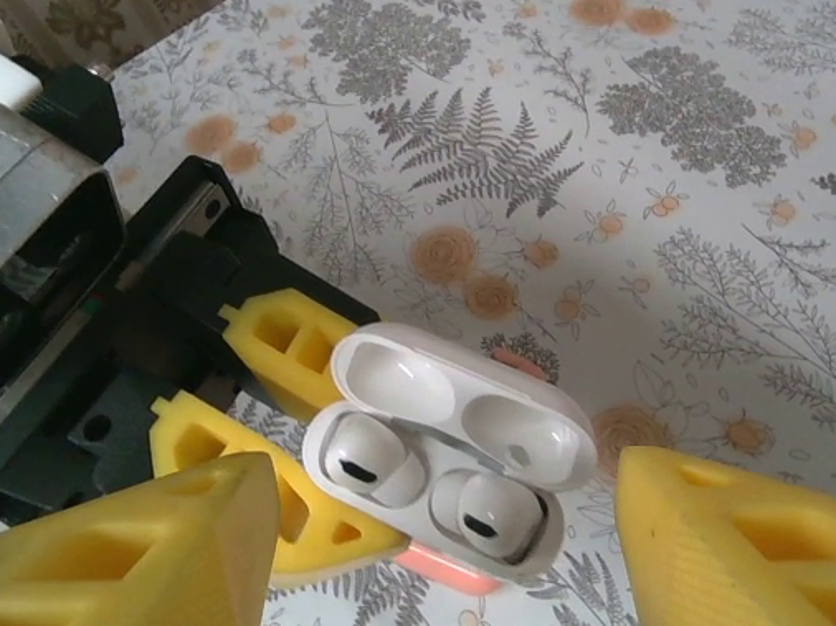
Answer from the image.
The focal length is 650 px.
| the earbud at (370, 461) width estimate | 1.5 cm. |
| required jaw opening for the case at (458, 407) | 5.1 cm. |
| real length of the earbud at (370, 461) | 2.2 cm. |
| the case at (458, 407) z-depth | 13.7 cm. |
